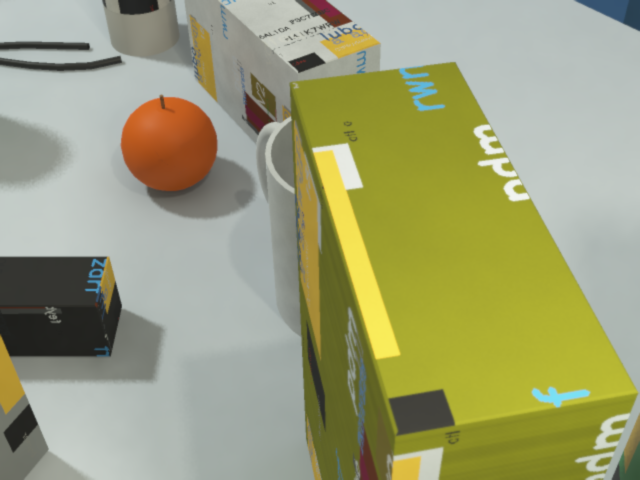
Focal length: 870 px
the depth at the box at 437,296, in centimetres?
~23.7 cm
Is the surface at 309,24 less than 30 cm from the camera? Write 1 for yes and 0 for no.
0
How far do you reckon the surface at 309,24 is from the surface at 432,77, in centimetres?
~29.1 cm
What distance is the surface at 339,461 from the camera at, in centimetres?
~33.0 cm
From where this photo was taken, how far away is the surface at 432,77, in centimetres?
~31.2 cm
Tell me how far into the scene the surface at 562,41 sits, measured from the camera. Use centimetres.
~75.4 cm
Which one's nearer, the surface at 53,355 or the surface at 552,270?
The surface at 552,270
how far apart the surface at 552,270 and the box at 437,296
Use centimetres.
~3.4 cm
